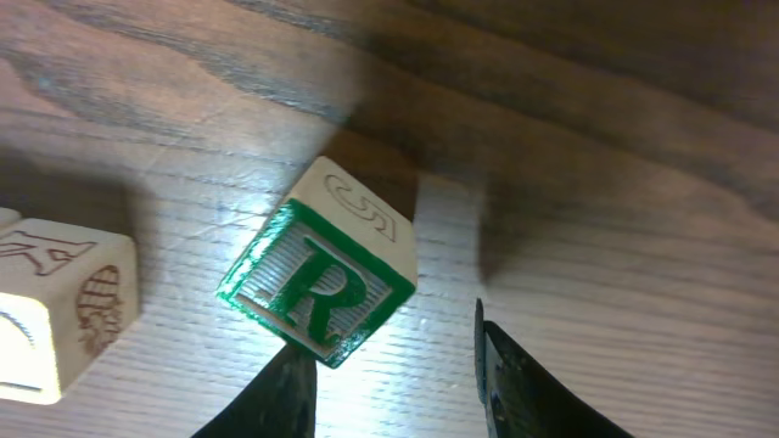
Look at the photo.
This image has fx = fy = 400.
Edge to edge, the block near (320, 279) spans 2.9 centimetres.
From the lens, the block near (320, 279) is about 7.4 centimetres away.
